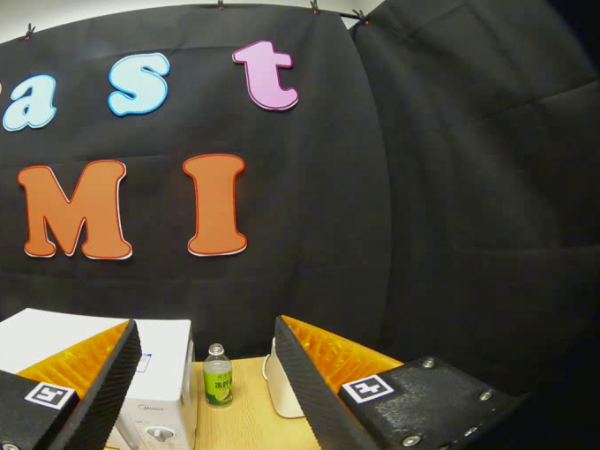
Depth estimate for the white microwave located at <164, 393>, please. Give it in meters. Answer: 0.264 m
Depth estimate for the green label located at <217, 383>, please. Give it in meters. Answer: 0.452 m
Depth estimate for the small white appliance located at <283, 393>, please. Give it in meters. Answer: 0.436 m
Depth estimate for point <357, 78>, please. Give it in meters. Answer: 0.848 m
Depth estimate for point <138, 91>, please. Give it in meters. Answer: 0.601 m
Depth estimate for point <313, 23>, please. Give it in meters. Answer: 0.803 m
